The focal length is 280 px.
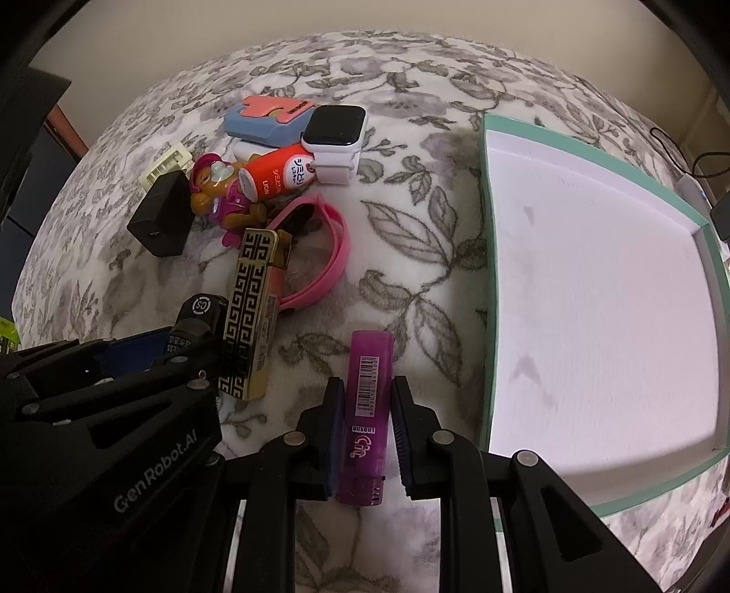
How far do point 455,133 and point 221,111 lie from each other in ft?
0.855

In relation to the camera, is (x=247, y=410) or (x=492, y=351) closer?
(x=492, y=351)

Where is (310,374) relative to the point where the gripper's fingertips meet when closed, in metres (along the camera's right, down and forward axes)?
(-0.027, -0.007, 0.002)

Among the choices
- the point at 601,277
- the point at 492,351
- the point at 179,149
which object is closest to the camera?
the point at 492,351

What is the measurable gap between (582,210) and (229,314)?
229 millimetres

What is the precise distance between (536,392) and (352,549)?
0.118 m

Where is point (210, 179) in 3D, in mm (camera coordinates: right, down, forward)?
(-98, -86, 145)

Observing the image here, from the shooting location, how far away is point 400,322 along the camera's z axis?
0.443 ft

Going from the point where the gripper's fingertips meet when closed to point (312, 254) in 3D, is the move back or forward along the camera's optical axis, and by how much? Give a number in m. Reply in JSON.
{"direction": "forward", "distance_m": 0.023}

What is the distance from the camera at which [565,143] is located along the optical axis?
13.6 centimetres

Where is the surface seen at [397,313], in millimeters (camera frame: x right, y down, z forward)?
(16, 0, 136)

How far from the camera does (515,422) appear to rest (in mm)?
112

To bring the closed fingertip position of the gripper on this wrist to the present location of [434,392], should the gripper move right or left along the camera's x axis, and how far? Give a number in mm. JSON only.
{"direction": "right", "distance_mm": 31}

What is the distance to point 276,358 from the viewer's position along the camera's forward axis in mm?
135

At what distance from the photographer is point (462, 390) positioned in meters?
0.122

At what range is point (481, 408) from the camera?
118 mm

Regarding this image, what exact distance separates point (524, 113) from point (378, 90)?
141mm

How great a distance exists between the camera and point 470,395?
12.0 cm

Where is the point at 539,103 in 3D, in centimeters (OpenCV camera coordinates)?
(18.6, -22.2, 18.8)

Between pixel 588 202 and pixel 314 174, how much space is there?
0.195 m

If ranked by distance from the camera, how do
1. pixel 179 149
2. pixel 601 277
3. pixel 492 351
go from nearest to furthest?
1. pixel 492 351
2. pixel 601 277
3. pixel 179 149

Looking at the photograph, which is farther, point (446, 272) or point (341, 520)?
point (446, 272)

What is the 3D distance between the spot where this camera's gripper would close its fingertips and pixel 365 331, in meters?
0.028

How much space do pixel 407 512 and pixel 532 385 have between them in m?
0.085

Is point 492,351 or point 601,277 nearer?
point 492,351

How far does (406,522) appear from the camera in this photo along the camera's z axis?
0.338ft

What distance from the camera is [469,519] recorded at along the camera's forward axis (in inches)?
1.78
